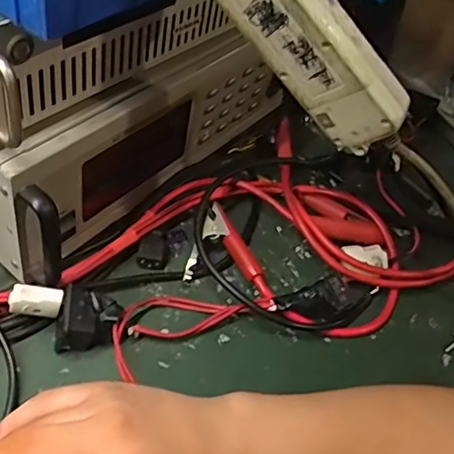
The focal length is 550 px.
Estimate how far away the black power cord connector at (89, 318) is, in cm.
43.5
